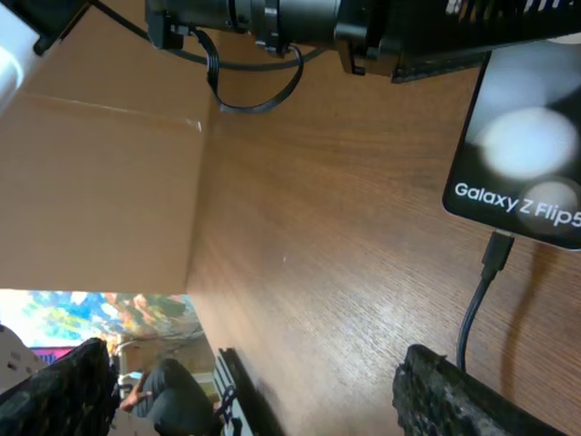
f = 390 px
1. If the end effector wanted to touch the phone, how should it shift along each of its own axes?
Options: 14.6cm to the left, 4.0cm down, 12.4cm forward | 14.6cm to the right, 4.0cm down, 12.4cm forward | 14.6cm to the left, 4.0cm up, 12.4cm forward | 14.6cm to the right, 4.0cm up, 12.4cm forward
14.6cm to the right, 4.0cm up, 12.4cm forward
